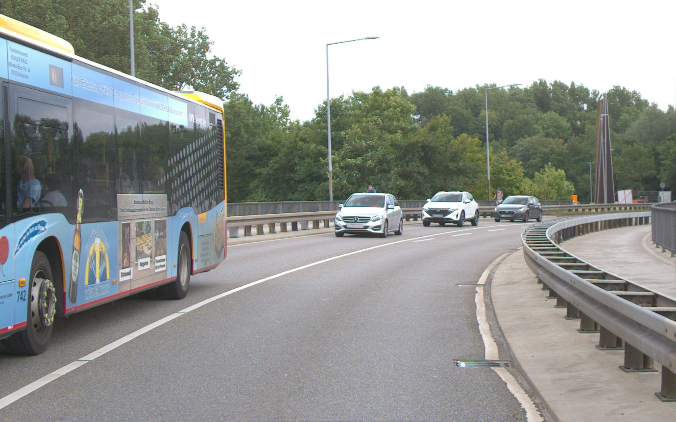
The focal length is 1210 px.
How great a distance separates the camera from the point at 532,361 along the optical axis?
1078 centimetres

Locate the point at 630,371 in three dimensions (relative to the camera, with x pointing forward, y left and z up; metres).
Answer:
(9.46, -2.31, -1.28)

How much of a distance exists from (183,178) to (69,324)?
525cm

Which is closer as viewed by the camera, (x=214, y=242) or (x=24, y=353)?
(x=24, y=353)

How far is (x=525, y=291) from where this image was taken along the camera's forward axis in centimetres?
1839

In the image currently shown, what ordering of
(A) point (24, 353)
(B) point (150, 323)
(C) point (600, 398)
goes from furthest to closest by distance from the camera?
(B) point (150, 323) > (A) point (24, 353) > (C) point (600, 398)

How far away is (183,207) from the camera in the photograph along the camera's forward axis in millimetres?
16105

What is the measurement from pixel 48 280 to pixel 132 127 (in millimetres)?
6089

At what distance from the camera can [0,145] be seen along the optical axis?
1039 centimetres

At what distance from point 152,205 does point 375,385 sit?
565 centimetres

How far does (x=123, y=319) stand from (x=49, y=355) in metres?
3.32

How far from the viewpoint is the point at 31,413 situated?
8.04 metres

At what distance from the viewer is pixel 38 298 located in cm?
1058

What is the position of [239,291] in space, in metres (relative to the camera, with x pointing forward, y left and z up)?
(18.57, 1.49, -1.30)

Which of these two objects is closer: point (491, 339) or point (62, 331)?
point (62, 331)

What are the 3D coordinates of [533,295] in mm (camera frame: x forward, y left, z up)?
(17378, -2853, -1269)

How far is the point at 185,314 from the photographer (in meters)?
14.8

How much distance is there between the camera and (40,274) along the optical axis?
34.9ft

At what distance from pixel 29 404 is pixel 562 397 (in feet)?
12.4

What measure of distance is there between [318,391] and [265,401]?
0.65 meters

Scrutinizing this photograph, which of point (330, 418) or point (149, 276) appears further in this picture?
point (149, 276)

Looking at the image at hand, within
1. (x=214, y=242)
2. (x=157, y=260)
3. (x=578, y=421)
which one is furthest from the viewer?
(x=214, y=242)

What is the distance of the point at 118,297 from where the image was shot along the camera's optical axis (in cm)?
1310
